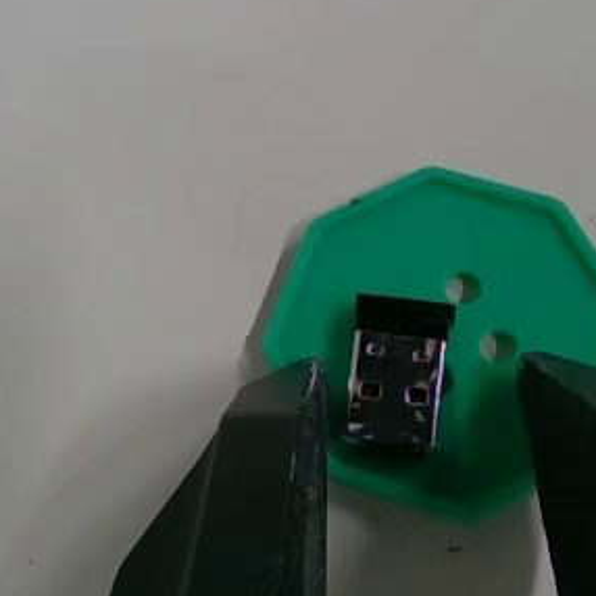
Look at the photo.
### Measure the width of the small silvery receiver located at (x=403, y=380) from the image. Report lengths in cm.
About 1.1 cm across.

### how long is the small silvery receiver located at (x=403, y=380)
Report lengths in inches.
About 0.8 in, I think.

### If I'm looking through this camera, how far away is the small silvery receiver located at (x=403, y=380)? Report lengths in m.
It's 0.101 m away.

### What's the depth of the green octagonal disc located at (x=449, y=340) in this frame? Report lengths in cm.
Roughly 10.6 cm from the viewpoint.

